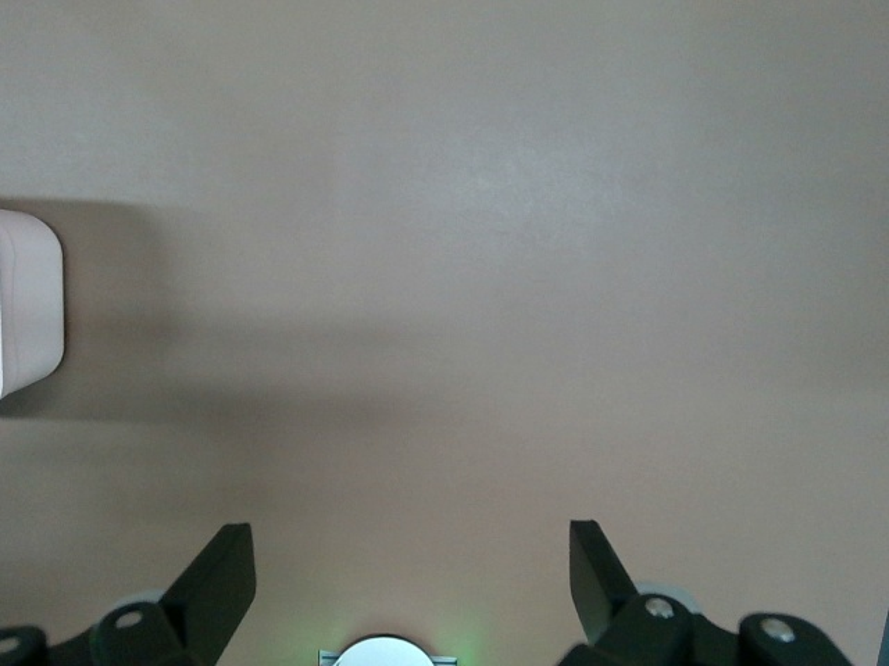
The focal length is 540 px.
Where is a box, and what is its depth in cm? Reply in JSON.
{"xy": [28, 307], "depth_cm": 54.8}
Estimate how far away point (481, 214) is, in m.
0.625
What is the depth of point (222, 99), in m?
0.599
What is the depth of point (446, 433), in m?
0.670
